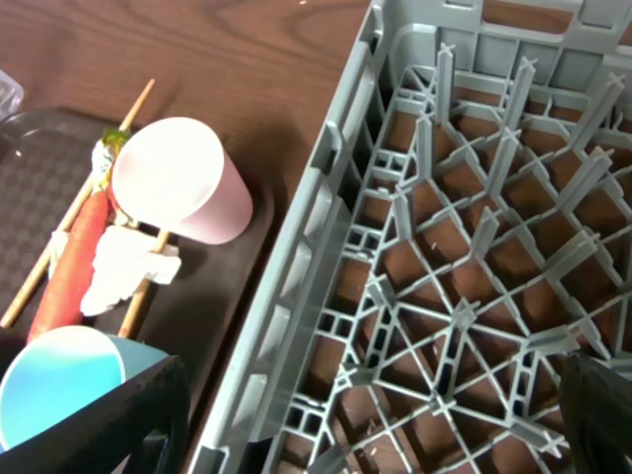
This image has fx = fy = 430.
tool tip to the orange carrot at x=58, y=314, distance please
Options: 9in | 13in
13in
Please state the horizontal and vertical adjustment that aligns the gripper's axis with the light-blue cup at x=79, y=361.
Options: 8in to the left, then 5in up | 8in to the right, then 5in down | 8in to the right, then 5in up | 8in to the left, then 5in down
8in to the left, then 5in down
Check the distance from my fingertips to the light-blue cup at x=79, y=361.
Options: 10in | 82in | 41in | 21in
10in
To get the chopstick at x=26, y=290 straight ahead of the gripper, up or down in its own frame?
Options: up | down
down
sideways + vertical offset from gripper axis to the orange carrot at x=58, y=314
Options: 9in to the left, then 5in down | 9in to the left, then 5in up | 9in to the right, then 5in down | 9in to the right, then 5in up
9in to the left, then 5in down
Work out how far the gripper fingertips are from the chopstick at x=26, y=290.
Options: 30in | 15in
15in
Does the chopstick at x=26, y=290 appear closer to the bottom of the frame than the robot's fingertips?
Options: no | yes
no
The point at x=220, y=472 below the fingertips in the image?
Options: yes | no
yes
